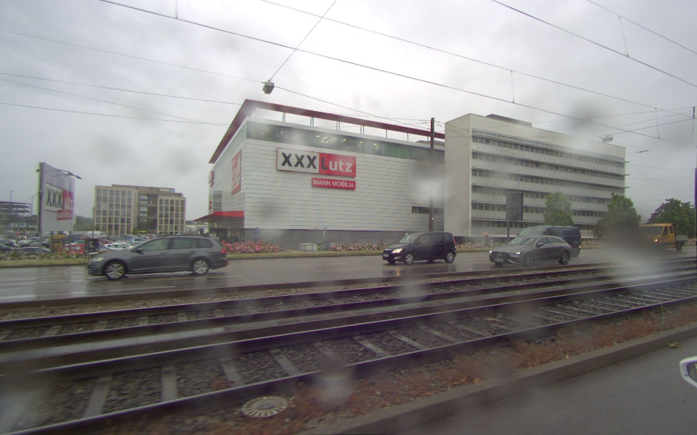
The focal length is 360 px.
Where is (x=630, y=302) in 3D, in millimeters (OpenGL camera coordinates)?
(6557, -1861, -8408)

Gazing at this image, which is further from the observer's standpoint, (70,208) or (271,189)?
(271,189)

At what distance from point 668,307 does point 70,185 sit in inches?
1458

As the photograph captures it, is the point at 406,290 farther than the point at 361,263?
No

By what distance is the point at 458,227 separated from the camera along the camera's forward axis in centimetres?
7613

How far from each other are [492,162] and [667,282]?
2799 inches

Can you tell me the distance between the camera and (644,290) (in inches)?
394

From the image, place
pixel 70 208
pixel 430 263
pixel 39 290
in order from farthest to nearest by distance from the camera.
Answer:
1. pixel 70 208
2. pixel 430 263
3. pixel 39 290

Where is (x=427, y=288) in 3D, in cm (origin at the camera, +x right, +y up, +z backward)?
(221, -190, -1033)

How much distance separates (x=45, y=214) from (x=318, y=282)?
23197 millimetres

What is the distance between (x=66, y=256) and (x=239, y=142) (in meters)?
54.6

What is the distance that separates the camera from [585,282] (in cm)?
1034

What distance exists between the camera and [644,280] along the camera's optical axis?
11.6m

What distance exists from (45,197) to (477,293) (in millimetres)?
27415

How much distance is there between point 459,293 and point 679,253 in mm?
21054

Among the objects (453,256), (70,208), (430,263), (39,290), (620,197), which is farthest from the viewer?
(620,197)

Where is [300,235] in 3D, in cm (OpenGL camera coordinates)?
(-1076, -315, -7532)

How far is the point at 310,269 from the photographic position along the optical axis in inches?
573

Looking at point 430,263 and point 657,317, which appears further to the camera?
point 430,263

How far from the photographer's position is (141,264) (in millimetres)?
12434

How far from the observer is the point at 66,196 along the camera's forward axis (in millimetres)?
28004

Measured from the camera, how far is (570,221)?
1828 inches

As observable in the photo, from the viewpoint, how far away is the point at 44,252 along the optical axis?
22.9 meters
